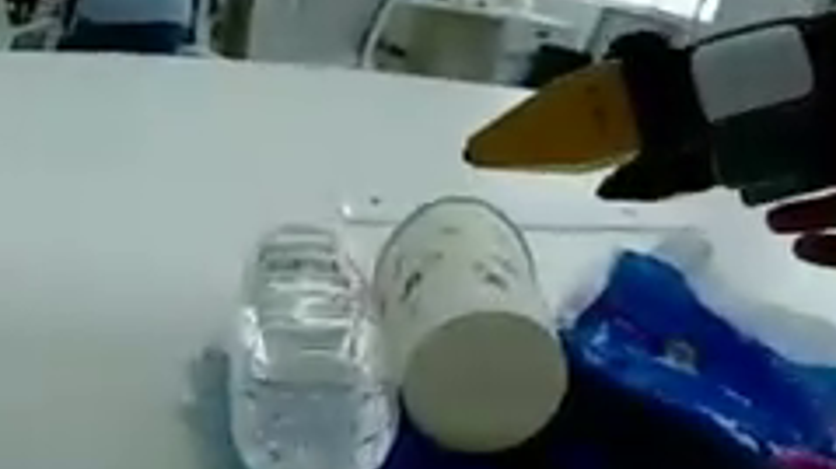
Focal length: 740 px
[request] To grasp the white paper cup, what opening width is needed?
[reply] 2.1 in.
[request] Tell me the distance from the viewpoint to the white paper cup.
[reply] 8.7 in.
